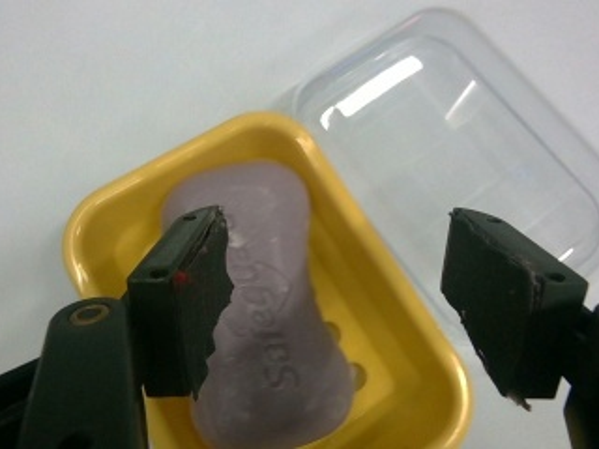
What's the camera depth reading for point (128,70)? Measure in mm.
187 millimetres
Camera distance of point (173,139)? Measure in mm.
179 millimetres
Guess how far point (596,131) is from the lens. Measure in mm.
186 millimetres
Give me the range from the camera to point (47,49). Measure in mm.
189 millimetres
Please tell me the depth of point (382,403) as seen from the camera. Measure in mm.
151 millimetres
